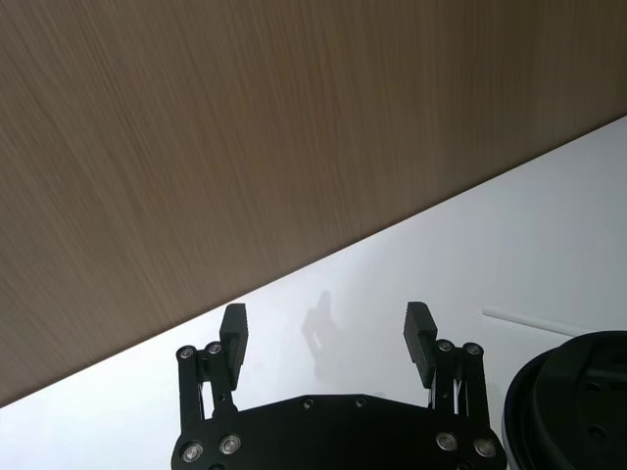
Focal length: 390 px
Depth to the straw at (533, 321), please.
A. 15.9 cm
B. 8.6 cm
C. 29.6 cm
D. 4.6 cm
C
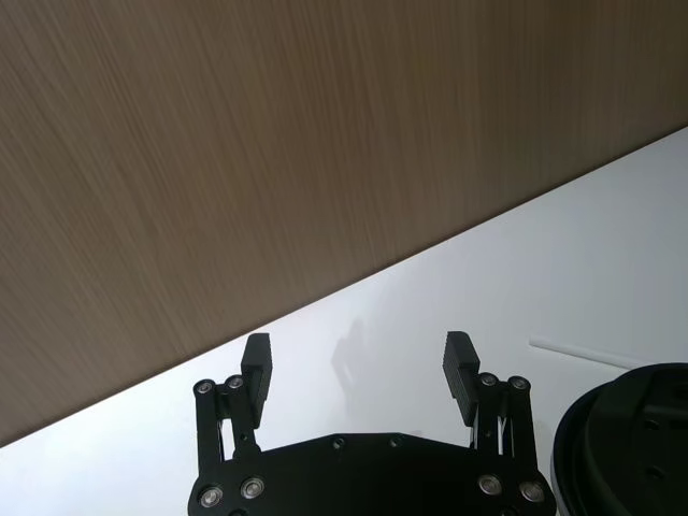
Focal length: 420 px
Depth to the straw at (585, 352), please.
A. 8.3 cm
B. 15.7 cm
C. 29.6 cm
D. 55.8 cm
C
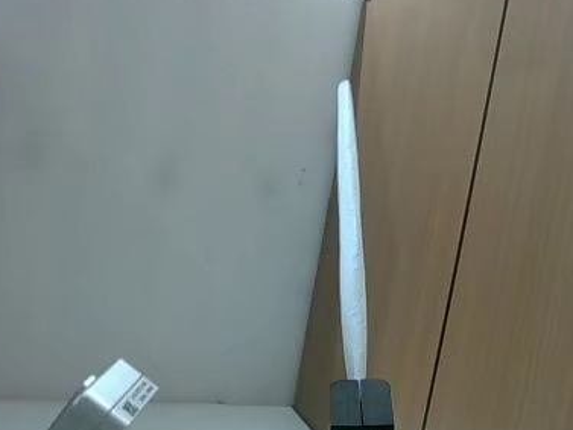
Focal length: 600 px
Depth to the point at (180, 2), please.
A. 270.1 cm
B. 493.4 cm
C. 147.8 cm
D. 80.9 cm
D
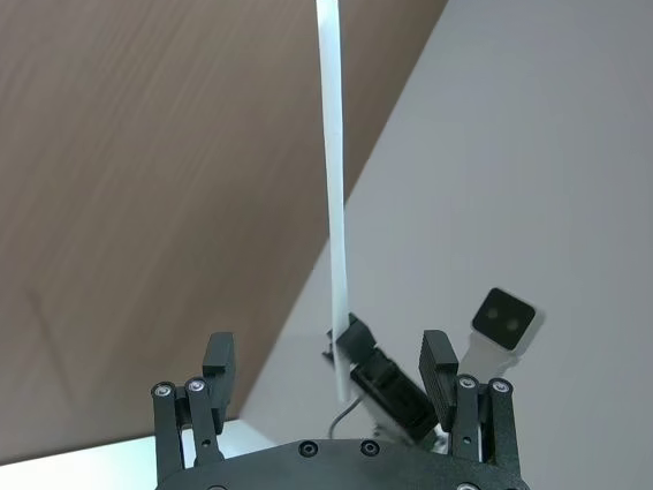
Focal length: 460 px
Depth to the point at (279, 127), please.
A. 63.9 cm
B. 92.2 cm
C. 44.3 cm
A
